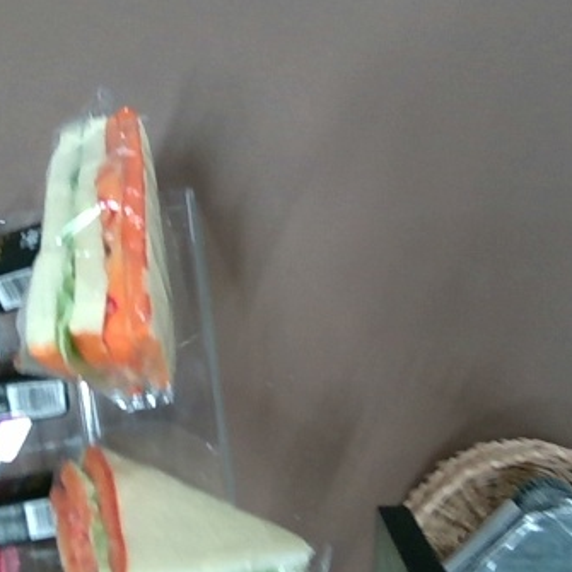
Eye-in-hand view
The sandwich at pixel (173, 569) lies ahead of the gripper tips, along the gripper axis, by 11.6 centimetres.
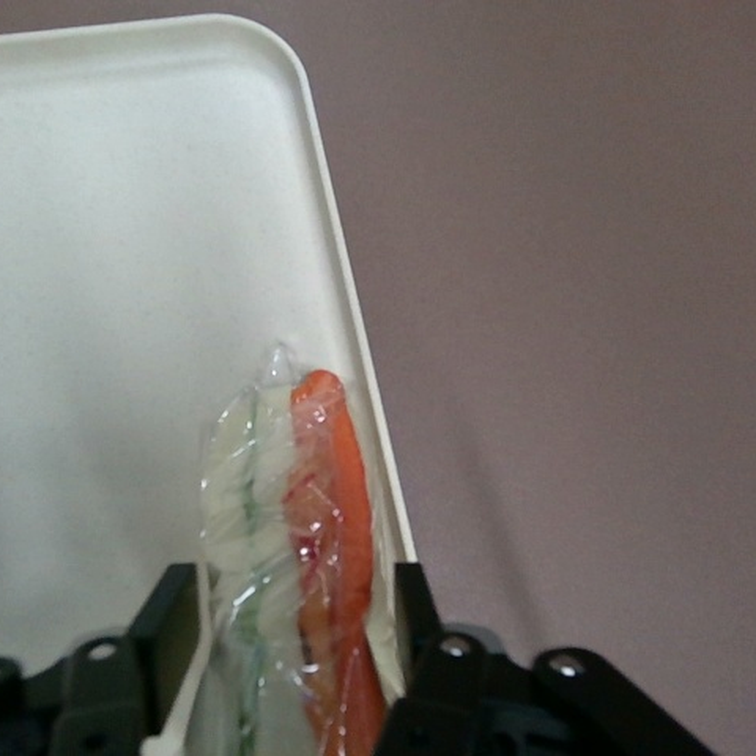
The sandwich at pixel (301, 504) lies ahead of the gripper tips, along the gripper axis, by 2.7 centimetres.
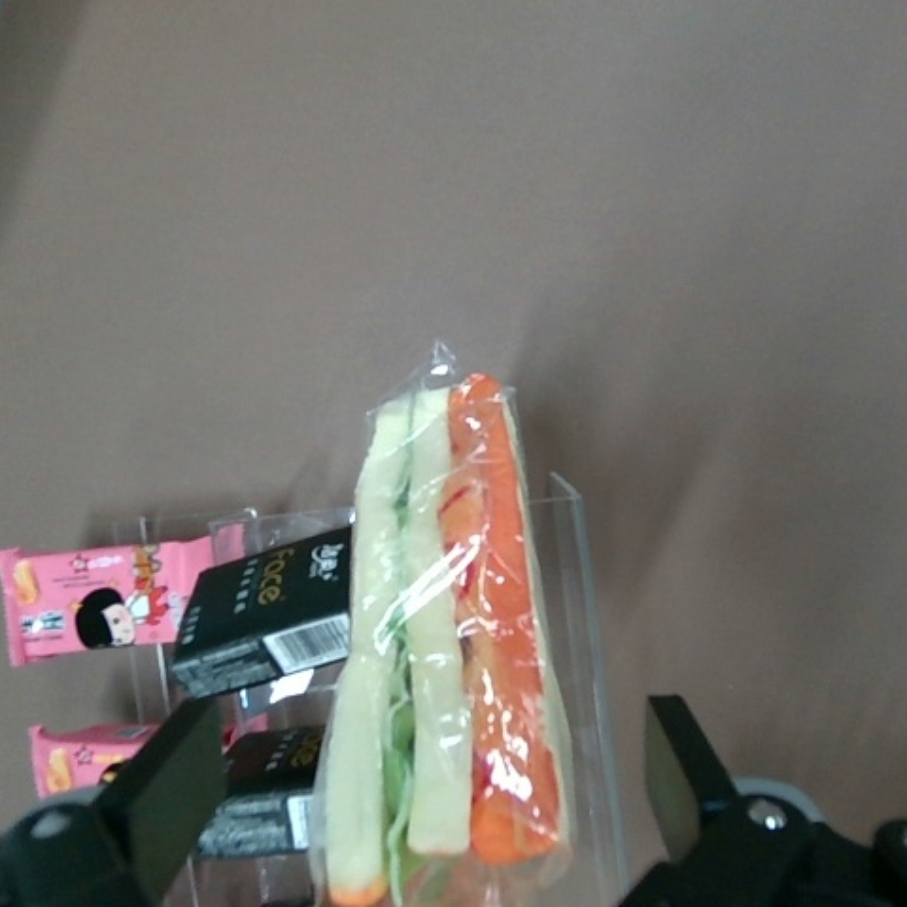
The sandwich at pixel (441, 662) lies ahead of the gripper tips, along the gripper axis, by 1.9 centimetres.
